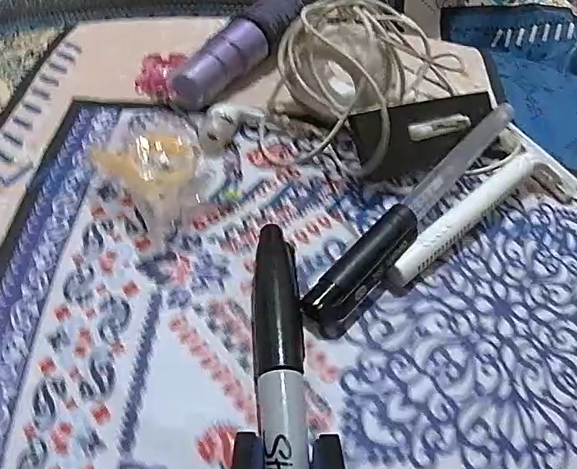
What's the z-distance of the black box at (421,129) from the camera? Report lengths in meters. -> About 0.173m.
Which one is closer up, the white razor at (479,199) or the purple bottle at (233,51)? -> That would be the white razor.
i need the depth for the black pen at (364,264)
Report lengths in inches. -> Its depth is about 5.8in.
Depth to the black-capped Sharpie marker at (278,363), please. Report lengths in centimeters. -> Approximately 12.3cm.
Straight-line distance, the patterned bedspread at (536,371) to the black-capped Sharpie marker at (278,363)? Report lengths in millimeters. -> Looks like 82mm.
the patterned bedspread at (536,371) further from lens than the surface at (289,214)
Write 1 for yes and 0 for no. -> 0
